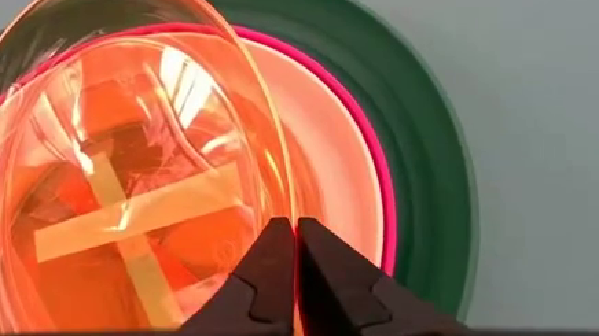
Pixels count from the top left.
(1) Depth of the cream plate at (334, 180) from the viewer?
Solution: 7.3in.
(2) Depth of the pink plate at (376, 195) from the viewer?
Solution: 7.0in.
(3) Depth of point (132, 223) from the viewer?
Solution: 5.9in.
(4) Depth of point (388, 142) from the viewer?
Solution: 7.5in.
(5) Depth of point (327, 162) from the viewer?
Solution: 7.4in.
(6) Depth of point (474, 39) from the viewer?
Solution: 9.9in.
